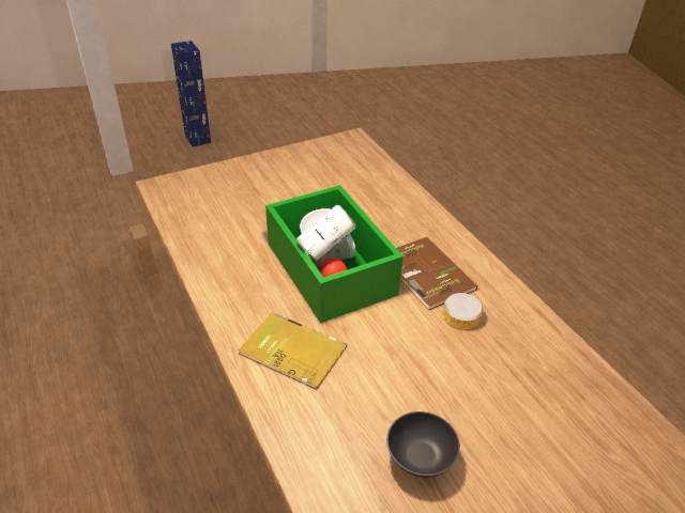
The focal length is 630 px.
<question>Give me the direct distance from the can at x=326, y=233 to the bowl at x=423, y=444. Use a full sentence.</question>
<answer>A straight line from the can at x=326, y=233 to the bowl at x=423, y=444 would be 0.48 meters long.</answer>
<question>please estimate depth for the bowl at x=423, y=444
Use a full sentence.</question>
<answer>The bowl at x=423, y=444 has a depth from the camera of 1.15 meters.</answer>
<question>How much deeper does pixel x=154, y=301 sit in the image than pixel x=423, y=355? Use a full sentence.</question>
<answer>The front-to-back separation from pixel x=423, y=355 back to pixel x=154, y=301 is 1.36 meters.</answer>
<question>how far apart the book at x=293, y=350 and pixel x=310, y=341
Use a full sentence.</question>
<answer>The segment joining the book at x=293, y=350 and pixel x=310, y=341 has a length of 0.04 meters.</answer>
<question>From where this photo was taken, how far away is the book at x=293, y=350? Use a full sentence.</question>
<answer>From the lens, the book at x=293, y=350 is about 1.31 meters away.</answer>
